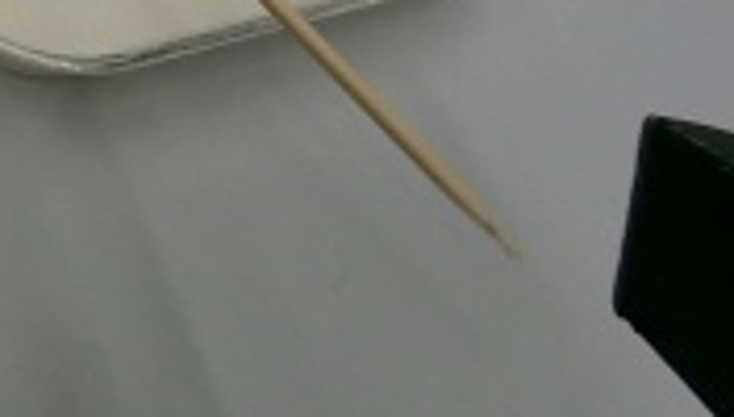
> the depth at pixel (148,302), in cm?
about 15.2 cm
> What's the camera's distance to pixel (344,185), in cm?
about 18.4 cm
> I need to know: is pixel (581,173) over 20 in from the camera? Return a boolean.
false
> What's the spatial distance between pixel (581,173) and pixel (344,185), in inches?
about 2.6 in
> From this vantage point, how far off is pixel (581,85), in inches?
about 9.3 in
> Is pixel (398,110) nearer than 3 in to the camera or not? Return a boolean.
false
